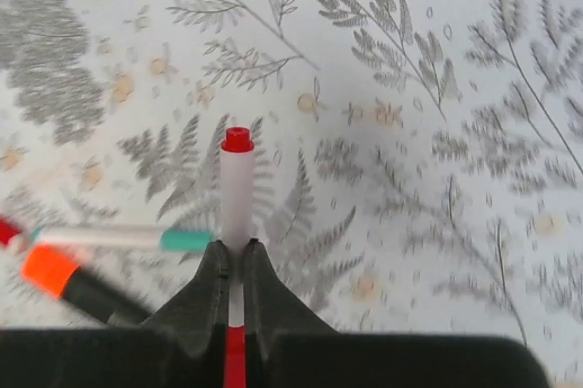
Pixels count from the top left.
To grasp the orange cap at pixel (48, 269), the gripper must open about 30 mm.
